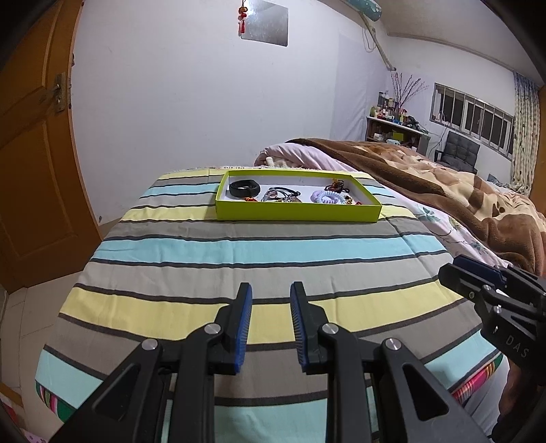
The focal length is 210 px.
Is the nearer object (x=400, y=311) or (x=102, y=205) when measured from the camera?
(x=400, y=311)

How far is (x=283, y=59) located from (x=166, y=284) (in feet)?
5.479

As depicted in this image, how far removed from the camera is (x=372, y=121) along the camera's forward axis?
6.656ft

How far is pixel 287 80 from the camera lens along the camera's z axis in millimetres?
1282

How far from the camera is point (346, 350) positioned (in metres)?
0.063

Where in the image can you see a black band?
[243, 188]

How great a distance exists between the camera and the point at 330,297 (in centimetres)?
21.1

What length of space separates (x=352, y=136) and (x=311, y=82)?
0.875 m

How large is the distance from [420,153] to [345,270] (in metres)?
2.371

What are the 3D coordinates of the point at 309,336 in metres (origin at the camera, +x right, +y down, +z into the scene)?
(0.016, 0.041, 0.075)

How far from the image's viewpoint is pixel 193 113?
42.48 inches

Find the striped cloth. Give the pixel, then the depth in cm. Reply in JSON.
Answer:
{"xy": [238, 259], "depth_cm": 25.3}

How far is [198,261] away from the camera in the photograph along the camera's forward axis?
0.807 feet

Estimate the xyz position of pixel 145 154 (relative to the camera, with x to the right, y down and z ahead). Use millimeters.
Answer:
(-748, -481, 1036)

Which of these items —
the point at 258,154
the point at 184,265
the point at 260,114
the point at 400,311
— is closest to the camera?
the point at 400,311

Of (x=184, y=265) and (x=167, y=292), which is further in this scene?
(x=184, y=265)

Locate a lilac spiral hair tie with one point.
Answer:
[328, 197]

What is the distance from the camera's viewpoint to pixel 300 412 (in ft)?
0.368

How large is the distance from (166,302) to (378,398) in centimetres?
20.4

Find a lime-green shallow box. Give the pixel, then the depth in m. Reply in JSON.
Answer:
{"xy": [297, 212], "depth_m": 0.319}

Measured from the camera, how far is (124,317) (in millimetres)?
166
